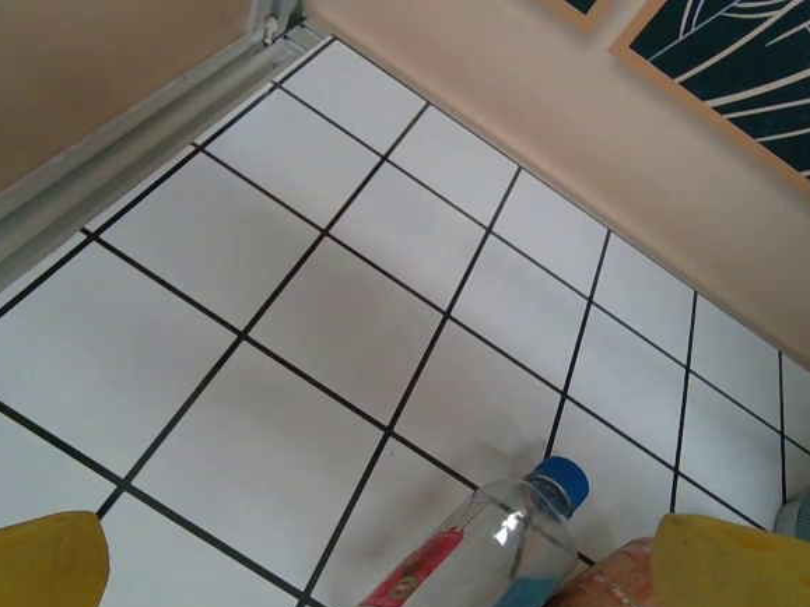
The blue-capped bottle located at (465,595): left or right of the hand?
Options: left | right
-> right
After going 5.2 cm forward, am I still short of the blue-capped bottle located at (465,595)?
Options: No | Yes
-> Yes
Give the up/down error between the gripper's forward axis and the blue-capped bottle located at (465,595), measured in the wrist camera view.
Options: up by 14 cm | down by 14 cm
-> down by 14 cm
